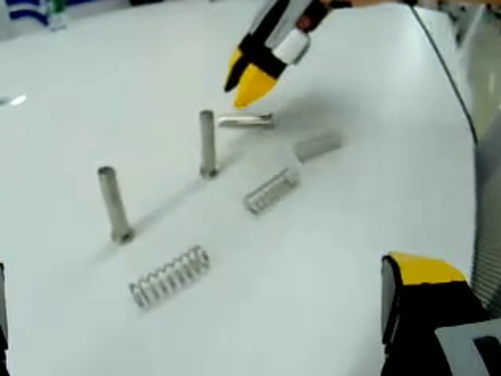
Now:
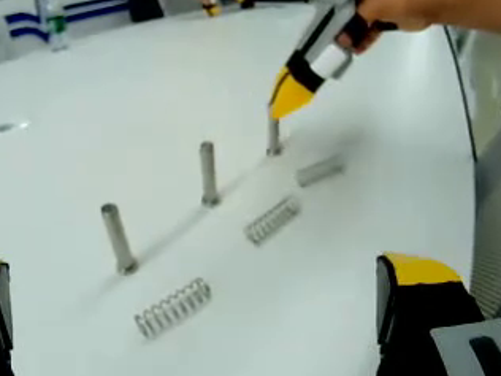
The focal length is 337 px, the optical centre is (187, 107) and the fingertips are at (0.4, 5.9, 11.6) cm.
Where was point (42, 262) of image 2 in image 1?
[35, 233]
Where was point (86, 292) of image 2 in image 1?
[81, 262]
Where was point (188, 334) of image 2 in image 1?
[185, 304]
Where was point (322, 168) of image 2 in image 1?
[320, 144]
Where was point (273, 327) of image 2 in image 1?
[273, 299]
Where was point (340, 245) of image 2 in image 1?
[339, 219]
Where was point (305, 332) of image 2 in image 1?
[306, 305]
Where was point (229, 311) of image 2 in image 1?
[227, 282]
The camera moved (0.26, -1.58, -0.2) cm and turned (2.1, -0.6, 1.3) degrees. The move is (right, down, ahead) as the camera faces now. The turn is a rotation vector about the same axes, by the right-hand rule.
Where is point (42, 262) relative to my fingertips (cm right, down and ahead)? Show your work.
Match in image 1: (35, 233)
Lens distortion: too large to triangulate
Estimated depth ≈ 22.5 cm
Right of the camera ≈ -11.3 cm
Down from the camera ≈ 12.1 cm
From the fingertips = (right, down, depth) - fingertips = (-11.3, 12.1, 22.5) - (0.4, 5.9, 11.6) = (-11.7, 6.2, 10.9) cm
Between the fingers? no
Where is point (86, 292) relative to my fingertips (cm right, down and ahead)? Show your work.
Match in image 1: (81, 262)
Lens distortion: too large to triangulate
Estimated depth ≈ 20.0 cm
Right of the camera ≈ -7.0 cm
Down from the camera ≈ 12.8 cm
From the fingertips = (right, down, depth) - fingertips = (-7.0, 12.8, 20.0) - (0.4, 5.9, 11.6) = (-7.4, 6.9, 8.4) cm
Between the fingers? no
